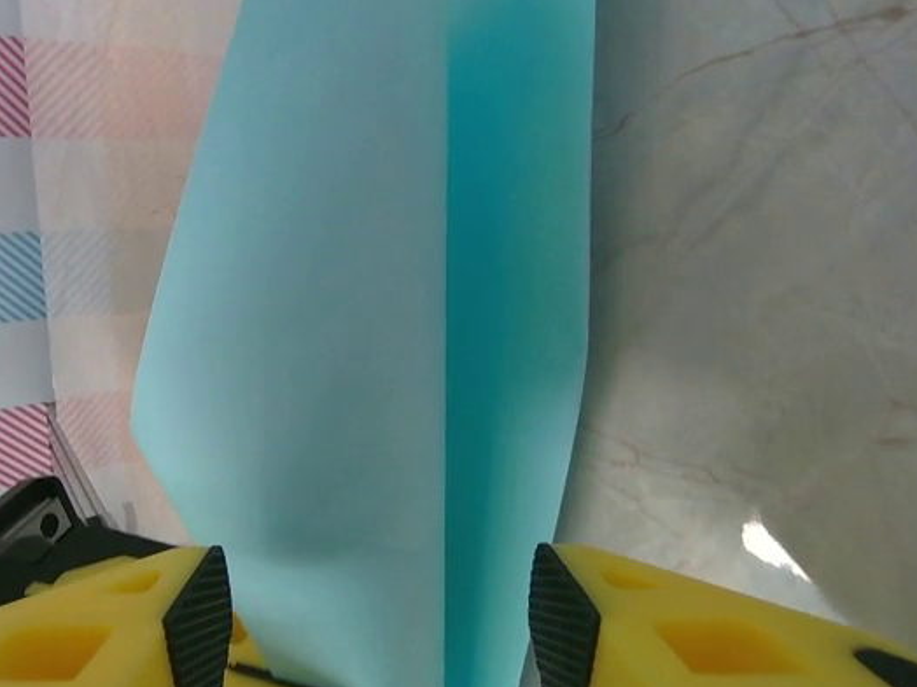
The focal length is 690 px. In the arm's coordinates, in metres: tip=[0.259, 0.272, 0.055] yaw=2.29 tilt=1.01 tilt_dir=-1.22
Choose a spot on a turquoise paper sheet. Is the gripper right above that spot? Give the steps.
Turquoise paper sheet: pixel (366, 444)
Where the gripper would land: (442, 556)
Offset right in the image: about -0.007 m
Offset up in the image: about 0.017 m
Image right, in the arm's axes = (cos(yaw), sin(yaw)) = (cos(2.29), sin(2.29)) = (-0.659, 0.752)
Image up, in the arm's axes = (-sin(yaw), cos(yaw)) = (-0.752, -0.659)
Move = offset right * image right + offset up * image up = -0.007 * (-0.659, 0.752) + 0.017 * (-0.752, -0.659) = (-0.008, -0.016) m
New position = tip + move = (0.259, 0.272) + (-0.008, -0.016) = (0.251, 0.256) m
Distance to move = sqrt((-0.008)^2 + (-0.016)^2) = 0.018 m
Lined up (within 0.02 m)? 0.018 < 0.02, so yes
